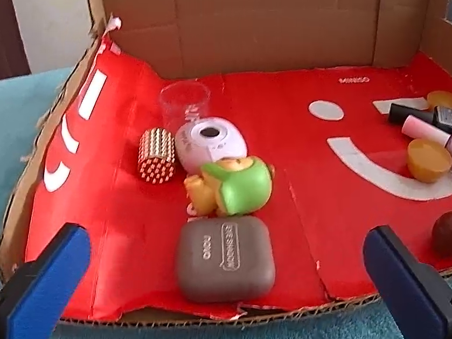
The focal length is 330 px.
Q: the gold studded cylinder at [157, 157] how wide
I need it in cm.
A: Approx. 2.5 cm.
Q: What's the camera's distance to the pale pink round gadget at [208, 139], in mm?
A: Approx. 221 mm.
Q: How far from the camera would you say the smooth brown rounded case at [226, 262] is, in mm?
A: Approx. 152 mm.
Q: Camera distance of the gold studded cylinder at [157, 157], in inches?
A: Approx. 8.3 in.
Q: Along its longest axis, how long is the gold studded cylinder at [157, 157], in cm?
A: Approx. 3.9 cm.
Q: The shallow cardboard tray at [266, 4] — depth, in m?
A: Approx. 0.304 m.
